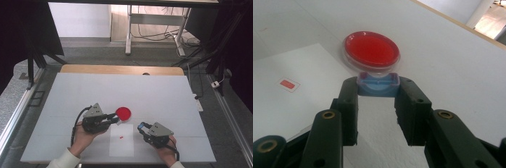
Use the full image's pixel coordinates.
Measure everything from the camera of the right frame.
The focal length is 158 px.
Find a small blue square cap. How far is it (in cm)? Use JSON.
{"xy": [378, 84], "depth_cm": 8.3}
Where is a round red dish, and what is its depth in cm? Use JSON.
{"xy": [371, 49], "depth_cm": 21.2}
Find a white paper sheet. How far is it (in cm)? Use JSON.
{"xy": [253, 96], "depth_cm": 14.6}
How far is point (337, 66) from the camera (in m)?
0.195
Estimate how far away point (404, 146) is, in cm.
14.0
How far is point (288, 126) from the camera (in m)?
0.132
